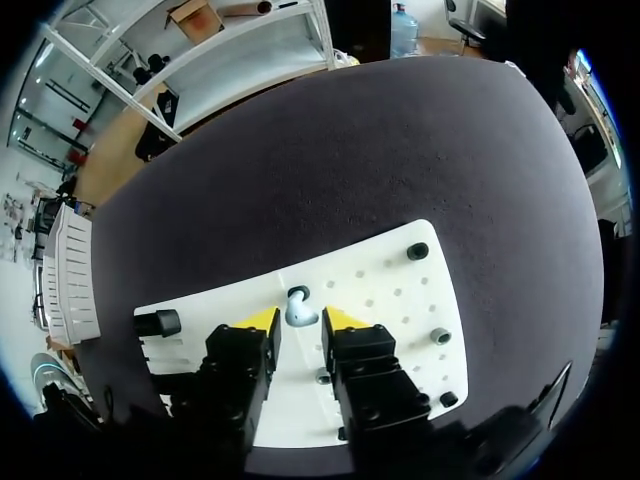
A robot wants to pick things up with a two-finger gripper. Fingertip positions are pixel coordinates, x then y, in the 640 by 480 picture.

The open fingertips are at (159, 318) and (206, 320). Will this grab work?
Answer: Yes

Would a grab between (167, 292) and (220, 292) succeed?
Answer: No

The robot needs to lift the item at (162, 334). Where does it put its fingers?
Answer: [[163, 307], [199, 333]]

